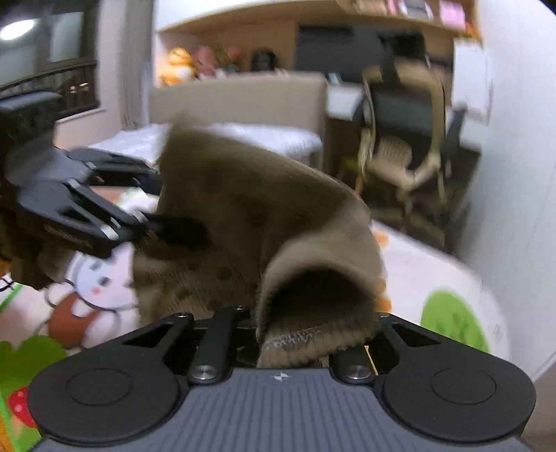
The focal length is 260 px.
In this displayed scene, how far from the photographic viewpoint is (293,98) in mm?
1259

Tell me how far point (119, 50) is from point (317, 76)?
86.01 inches

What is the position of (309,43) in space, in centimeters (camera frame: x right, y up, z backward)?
(19.5, 129.5, -139.0)

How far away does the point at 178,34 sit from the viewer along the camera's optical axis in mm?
1580

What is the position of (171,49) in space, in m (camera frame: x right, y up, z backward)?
(-0.914, 1.568, -1.618)

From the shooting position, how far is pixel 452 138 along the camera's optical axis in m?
0.757

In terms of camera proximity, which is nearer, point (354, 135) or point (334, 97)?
point (334, 97)

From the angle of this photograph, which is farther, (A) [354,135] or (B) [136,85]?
(B) [136,85]

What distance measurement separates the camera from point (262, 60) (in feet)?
5.303

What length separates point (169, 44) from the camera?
1.577 m

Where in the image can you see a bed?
(243, 136)

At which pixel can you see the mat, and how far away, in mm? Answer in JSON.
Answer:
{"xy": [434, 278], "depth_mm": 318}

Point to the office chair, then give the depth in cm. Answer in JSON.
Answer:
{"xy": [400, 139], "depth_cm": 104.2}

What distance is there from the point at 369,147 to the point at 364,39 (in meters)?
0.821

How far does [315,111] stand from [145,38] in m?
2.175

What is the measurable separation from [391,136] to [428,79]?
0.397m

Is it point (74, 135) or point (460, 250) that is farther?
point (74, 135)

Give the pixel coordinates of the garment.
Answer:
(261, 209)

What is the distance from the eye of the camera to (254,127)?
4.387 ft

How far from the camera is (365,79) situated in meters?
1.006

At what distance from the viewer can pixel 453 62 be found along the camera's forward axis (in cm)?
93.6
